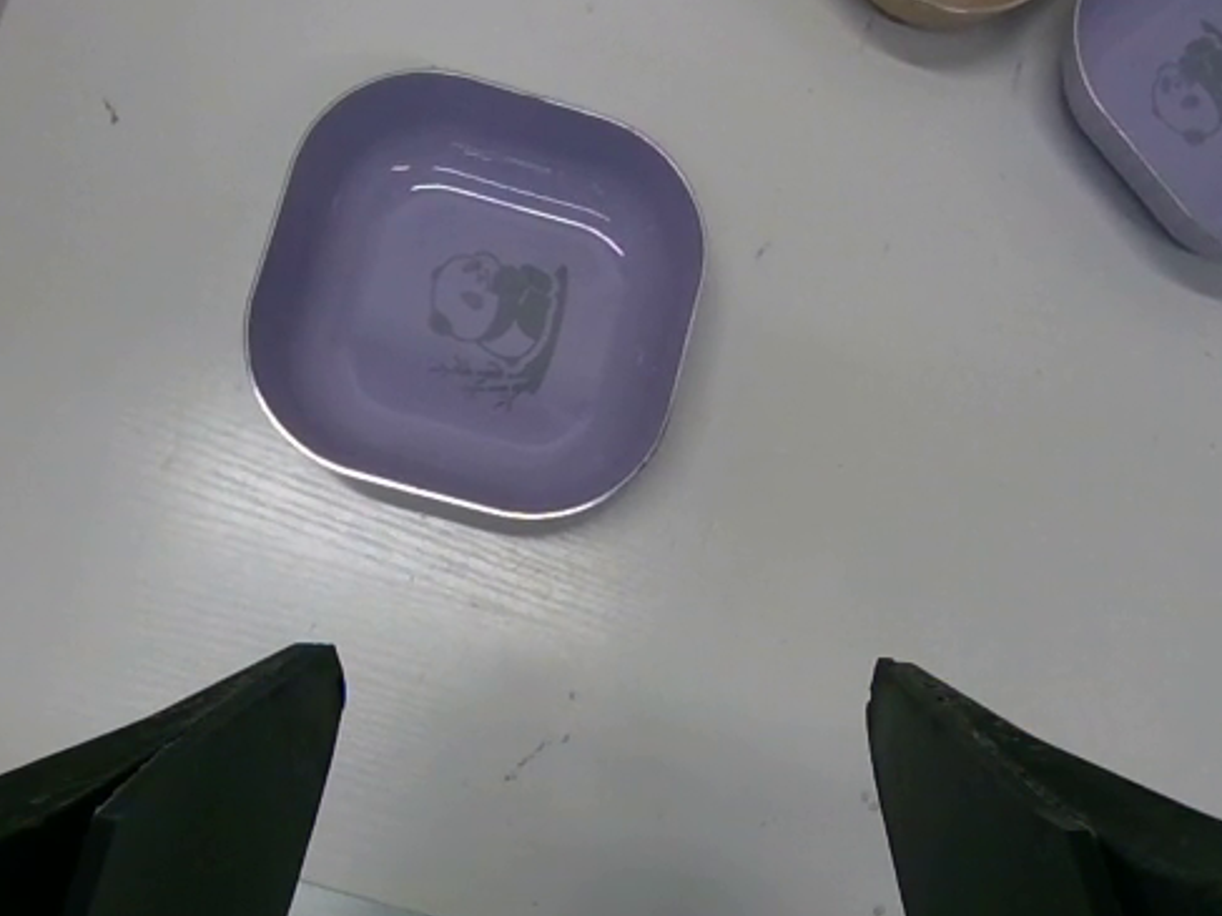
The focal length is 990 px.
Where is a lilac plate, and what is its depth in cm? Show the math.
Position in the image: (483, 269)
Opposite edges: (271, 238), (682, 355)
Size in the image = sqrt((682 - 271)^2 + (355 - 238)^2) = 427 px
Real size ≈ 14.3 cm
Depth = focal length * real size / size in the image = 990 * 14.3 / 427 = 33.2 cm
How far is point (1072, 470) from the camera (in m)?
0.382
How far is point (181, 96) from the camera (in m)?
0.353
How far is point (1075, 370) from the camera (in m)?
0.385
